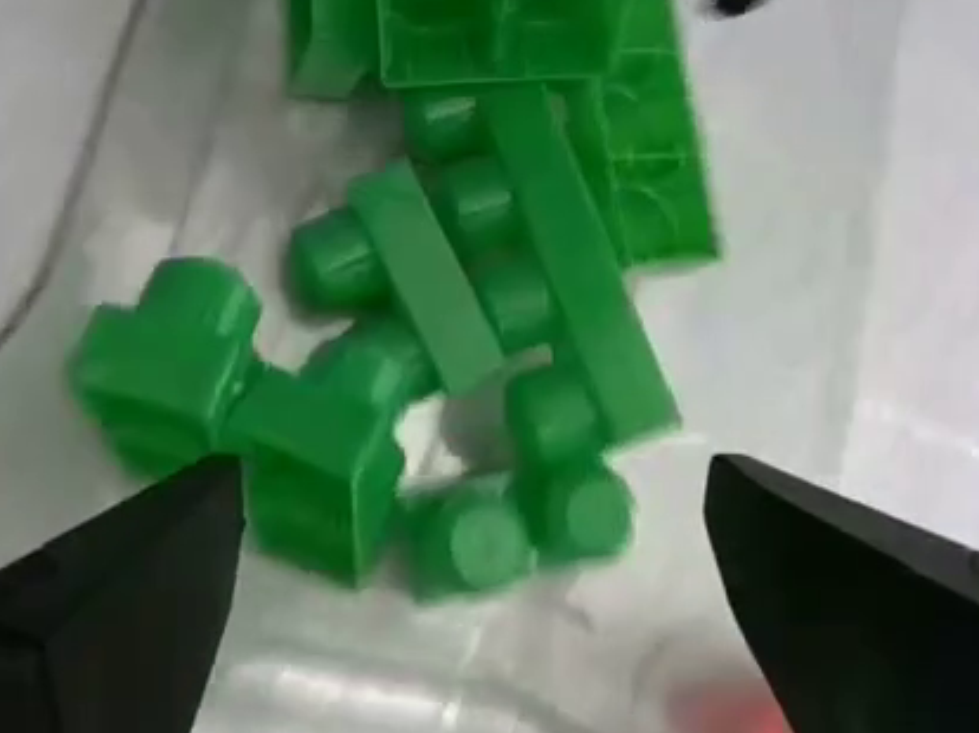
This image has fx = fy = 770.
From this photo, how wide is the green block near (159, 367) in centimeters? 4.3 cm.
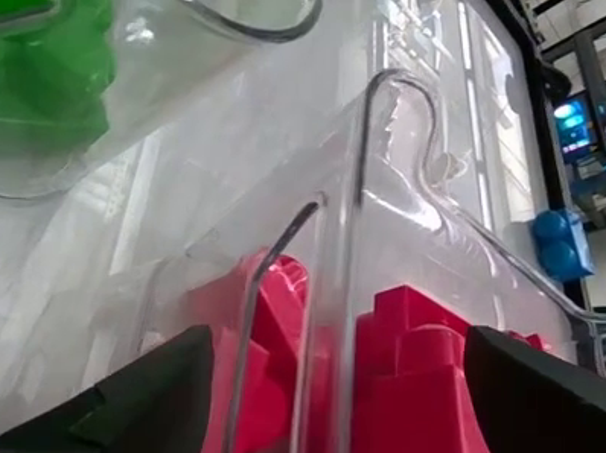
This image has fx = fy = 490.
From this photo, how wide is the small blue plastic toy brick in centimeters? 4.6 cm.
